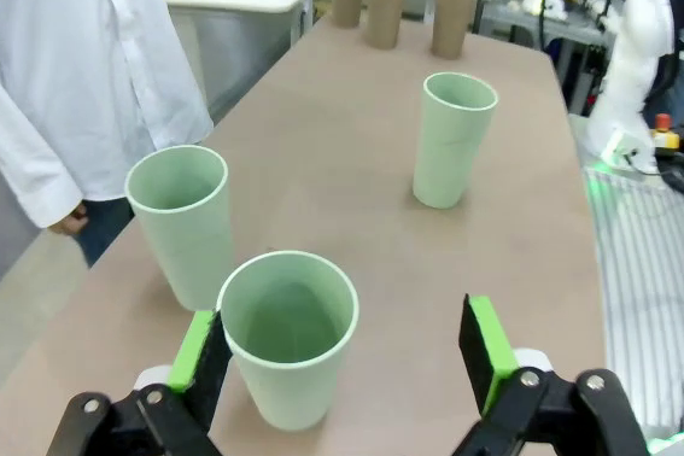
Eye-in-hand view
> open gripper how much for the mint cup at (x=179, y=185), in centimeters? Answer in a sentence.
The mint cup at (x=179, y=185) has a width of 7.4 centimeters.
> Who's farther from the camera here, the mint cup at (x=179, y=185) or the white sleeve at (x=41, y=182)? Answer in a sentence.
Of the two, the mint cup at (x=179, y=185) and the white sleeve at (x=41, y=182), the farther is the white sleeve.
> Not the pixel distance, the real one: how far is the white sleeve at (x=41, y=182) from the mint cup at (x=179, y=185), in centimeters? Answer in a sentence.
The distance from the white sleeve at (x=41, y=182) to the mint cup at (x=179, y=185) is 36.2 centimeters.
